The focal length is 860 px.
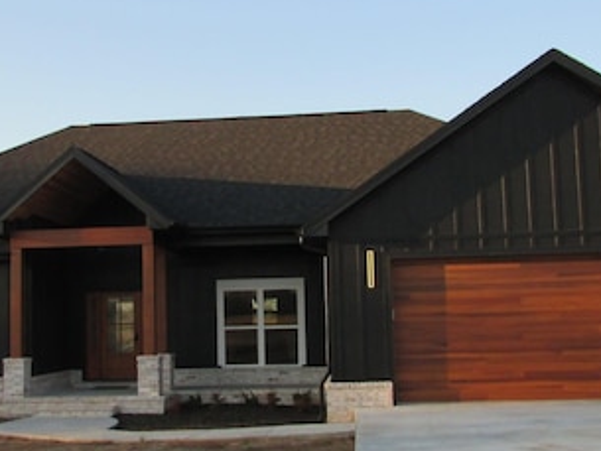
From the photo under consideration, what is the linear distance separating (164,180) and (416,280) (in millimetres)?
6682

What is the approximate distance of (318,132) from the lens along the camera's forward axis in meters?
19.4

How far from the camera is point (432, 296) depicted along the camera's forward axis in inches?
511

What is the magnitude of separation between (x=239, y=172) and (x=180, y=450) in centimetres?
799

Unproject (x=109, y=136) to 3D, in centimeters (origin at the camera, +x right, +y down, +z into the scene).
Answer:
(-452, -210, 2003)

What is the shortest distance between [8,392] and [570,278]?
950cm

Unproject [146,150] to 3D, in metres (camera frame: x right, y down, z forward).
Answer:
(-3.48, -1.69, 19.20)

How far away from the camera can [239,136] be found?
19.5 meters

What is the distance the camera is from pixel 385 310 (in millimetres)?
12864

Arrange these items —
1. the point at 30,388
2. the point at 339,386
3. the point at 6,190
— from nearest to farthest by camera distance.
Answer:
the point at 339,386 → the point at 30,388 → the point at 6,190

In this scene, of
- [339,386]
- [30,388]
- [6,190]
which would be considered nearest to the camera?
[339,386]

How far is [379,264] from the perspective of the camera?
1295cm

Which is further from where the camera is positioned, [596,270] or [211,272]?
[211,272]

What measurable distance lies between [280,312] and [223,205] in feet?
7.51

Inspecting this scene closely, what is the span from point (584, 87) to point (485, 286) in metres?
3.31

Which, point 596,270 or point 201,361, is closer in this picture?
point 596,270

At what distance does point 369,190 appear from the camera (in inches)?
508

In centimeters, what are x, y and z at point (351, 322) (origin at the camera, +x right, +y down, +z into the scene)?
(76, 145, 1287)

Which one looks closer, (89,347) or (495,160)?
(495,160)

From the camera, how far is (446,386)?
12.9 m

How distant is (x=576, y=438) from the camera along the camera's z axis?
946cm

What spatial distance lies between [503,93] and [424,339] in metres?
3.85

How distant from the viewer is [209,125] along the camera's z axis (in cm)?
2031
